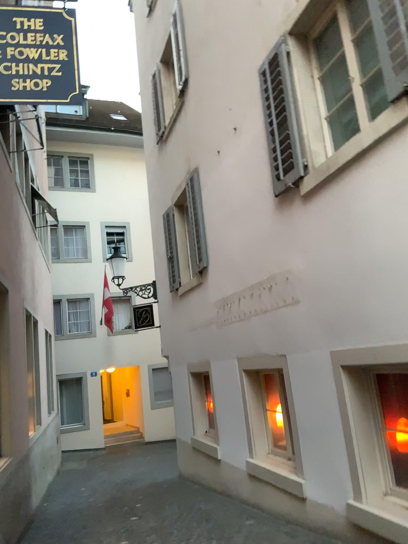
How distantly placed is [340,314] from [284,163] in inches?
59.3

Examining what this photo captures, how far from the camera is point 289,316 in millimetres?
4414

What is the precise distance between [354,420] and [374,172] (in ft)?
6.29

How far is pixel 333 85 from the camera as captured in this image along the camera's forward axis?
3961 millimetres

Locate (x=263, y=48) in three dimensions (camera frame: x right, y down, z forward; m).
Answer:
(0.61, -2.19, 4.58)

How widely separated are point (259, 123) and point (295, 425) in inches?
120

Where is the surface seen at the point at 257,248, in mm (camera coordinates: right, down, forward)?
(580, -188, 4867)

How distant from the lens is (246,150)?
4.98 m

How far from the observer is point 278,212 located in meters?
4.48

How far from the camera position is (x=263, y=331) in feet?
16.0

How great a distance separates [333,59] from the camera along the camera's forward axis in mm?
3955

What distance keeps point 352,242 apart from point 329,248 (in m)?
0.31

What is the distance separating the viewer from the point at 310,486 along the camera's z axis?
4.13 m

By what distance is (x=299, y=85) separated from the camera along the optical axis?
4.12 m

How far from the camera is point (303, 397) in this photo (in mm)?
4203

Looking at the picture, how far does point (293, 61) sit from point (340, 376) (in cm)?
282

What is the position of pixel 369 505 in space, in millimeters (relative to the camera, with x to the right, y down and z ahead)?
(1252, 1800, 3410)
